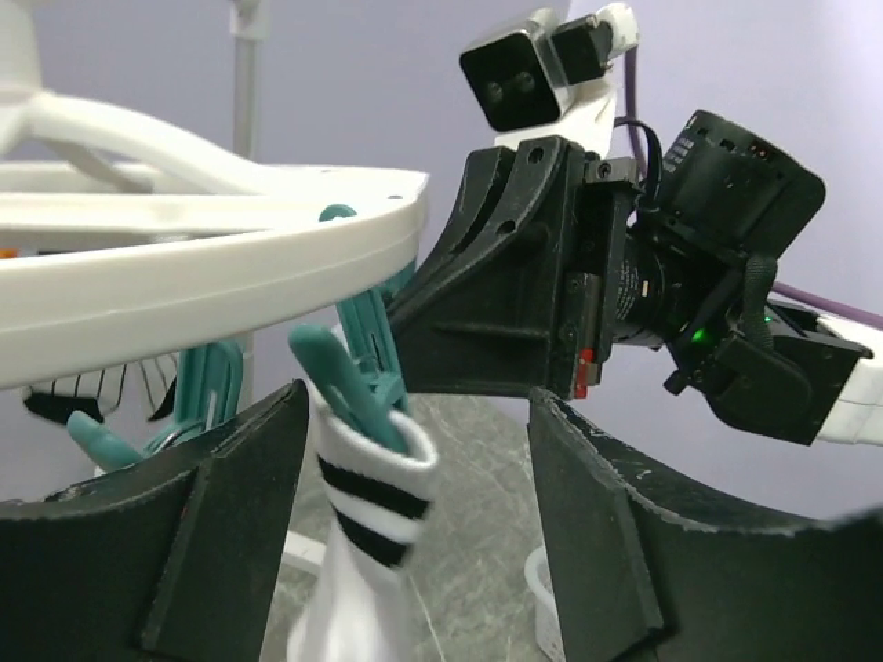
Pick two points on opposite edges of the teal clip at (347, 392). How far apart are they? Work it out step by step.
Physical span ≈ 1.1 cm
Endpoints: (330, 406), (364, 380)
Span in pixels = √((364 - 330)² + (406 - 380)²) = 43 px
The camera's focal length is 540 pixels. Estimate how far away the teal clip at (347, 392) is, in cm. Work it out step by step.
Distance = focal length × physical span / span in pixels = 540 × 1.1 / 43 = 13.8 cm
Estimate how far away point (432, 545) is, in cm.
68.7
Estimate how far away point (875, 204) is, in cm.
59.9
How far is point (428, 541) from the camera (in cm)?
69.3
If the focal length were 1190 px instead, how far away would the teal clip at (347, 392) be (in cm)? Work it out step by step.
Distance = focal length × physical span / span in pixels = 1190 × 1.1 / 43 = 30.4 cm
